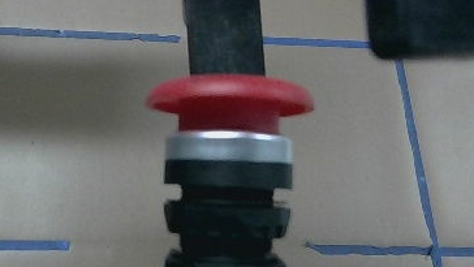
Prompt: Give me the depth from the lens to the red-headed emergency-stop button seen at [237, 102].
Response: 14.4 cm

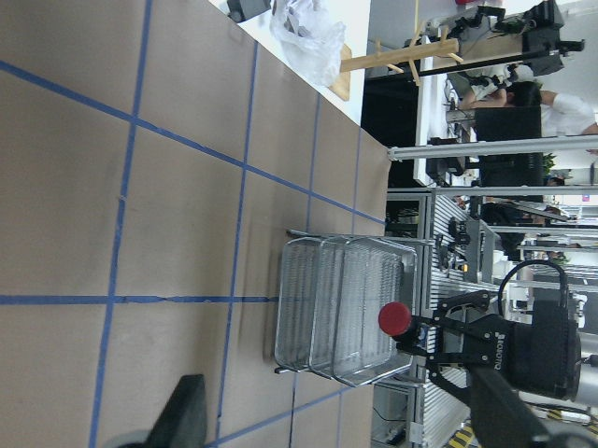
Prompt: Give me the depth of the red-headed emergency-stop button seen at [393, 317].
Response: 60.5 cm

